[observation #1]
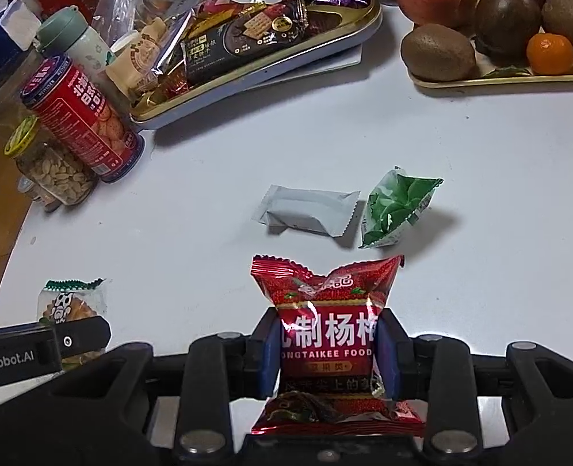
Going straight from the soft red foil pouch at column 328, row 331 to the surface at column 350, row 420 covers 0.029 m.
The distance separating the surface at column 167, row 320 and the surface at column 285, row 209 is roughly 0.137 m.
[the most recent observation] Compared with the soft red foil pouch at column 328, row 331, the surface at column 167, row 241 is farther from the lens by 0.266 m.
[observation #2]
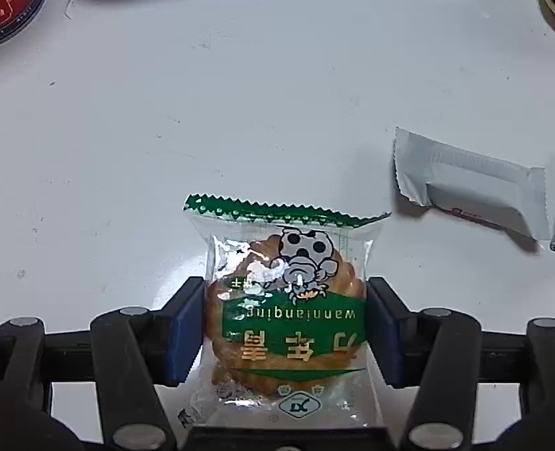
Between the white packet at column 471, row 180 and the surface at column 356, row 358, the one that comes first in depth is the surface at column 356, row 358.
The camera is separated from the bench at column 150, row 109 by 0.246 m.
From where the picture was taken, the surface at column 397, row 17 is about 0.273 m away.
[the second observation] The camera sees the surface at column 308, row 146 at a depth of 0.242 m.
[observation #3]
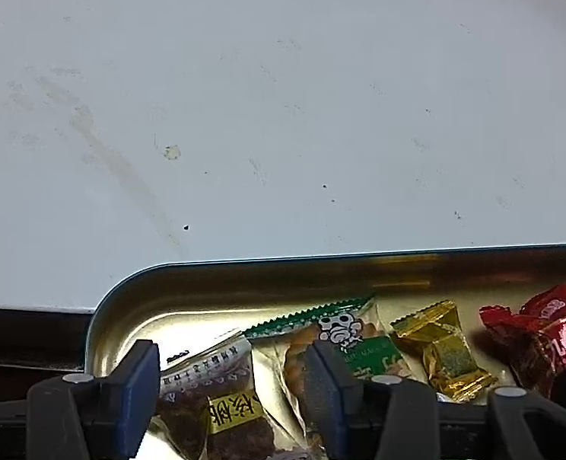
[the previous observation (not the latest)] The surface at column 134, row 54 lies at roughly 0.258 m from the camera.
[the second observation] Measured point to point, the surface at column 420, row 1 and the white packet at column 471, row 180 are 0.134 m apart.
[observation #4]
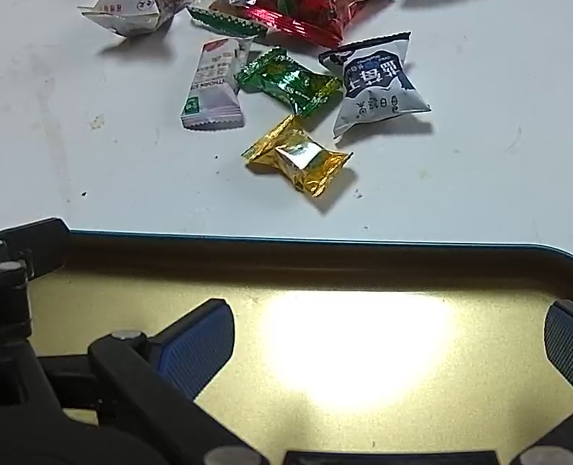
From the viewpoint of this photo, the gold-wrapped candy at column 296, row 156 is 0.260 m away.
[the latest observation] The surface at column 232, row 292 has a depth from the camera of 0.245 m.
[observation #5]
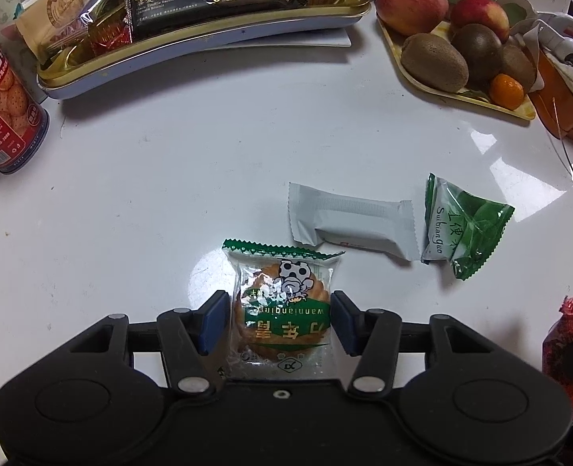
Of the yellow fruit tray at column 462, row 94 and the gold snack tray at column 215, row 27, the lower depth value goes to the gold snack tray.
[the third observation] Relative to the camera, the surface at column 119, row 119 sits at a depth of 0.326 m.
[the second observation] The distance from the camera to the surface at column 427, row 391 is 0.073 m.
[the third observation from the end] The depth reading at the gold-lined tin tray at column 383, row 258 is 0.259 m.
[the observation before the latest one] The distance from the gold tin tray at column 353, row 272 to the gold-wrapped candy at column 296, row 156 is 0.065 m.
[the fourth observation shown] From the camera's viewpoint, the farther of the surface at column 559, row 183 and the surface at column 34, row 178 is the surface at column 34, row 178.
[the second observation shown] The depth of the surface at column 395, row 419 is 0.195 m.
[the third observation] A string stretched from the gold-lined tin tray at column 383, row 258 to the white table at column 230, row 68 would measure 0.176 m.
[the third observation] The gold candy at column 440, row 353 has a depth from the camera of 0.251 m.
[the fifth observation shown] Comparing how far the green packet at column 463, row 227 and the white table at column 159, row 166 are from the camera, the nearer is the green packet.
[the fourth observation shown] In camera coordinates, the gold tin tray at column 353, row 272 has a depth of 0.231 m.
